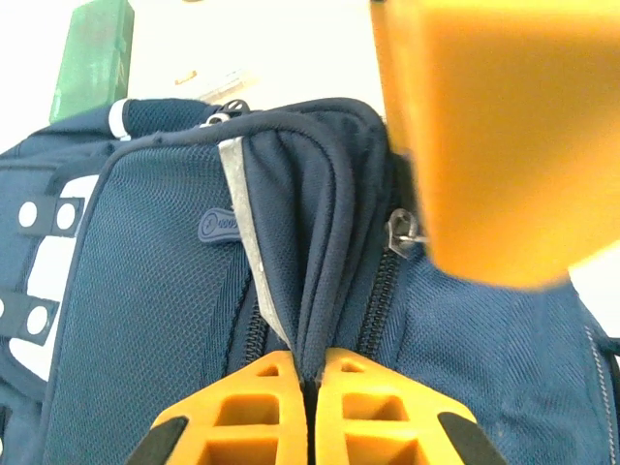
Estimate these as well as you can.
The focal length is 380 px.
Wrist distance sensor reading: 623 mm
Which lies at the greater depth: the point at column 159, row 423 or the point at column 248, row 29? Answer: the point at column 248, row 29
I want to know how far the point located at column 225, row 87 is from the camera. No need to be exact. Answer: about 36 cm
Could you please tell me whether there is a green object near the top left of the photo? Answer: Yes, there is a green object near the top left.
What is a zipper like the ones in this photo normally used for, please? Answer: A zipper is normally used to open and close an opening in fabric, such as a pocket or compartment.
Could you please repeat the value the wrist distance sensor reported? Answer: 623 mm
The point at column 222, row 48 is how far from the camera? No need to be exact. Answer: about 39 cm
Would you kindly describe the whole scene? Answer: A dark blue fabric item, which looks like a bag, fills most of the view and has zippers, a pale grey strip and white patches with snap-like fasteners. Yellow-orange gripper fingers meet at the bottom, where a fold of the fabric runs down between them, and a blurry orange block covers the upper right. Behind the fabric is a bright white surface with a green object and a few small items on it.
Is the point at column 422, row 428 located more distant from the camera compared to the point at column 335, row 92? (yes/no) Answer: no
